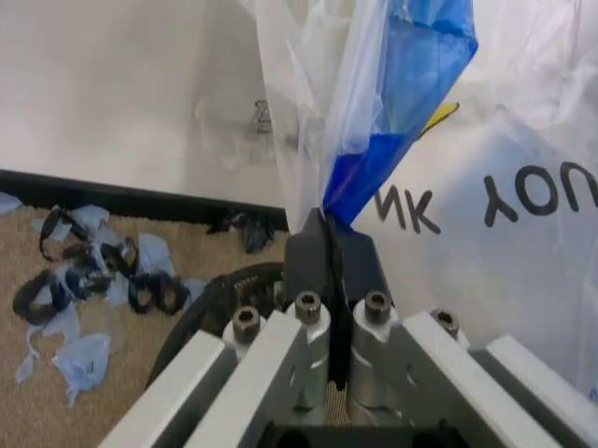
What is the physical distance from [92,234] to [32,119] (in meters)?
0.136

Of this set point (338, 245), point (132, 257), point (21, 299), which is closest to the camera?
point (338, 245)

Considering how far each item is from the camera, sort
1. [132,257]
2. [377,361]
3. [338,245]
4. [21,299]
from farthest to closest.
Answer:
1. [132,257]
2. [21,299]
3. [338,245]
4. [377,361]

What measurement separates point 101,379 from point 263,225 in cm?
32.6

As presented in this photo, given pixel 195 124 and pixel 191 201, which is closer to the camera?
pixel 195 124

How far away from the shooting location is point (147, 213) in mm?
507

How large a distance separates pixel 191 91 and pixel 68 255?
0.249 m

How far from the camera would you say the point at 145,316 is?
0.448 meters

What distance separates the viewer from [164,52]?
1.188 ft

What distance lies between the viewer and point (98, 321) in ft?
1.376

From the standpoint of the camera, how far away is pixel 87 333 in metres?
0.407

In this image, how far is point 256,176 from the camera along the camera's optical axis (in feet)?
1.694

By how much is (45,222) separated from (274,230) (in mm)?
373

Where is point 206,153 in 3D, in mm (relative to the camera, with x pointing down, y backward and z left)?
(-81, -457, 138)

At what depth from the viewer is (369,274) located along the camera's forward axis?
0.332 feet

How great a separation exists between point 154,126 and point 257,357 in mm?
416

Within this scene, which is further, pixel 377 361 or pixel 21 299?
pixel 21 299

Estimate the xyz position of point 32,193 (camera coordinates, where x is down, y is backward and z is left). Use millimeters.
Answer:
(-32, -418, 372)

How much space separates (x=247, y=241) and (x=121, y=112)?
273mm

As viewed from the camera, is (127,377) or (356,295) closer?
(356,295)

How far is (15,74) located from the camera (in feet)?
1.090

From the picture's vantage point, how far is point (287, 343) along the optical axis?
74 millimetres

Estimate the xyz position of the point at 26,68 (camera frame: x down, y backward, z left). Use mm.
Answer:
(-129, -332, 301)
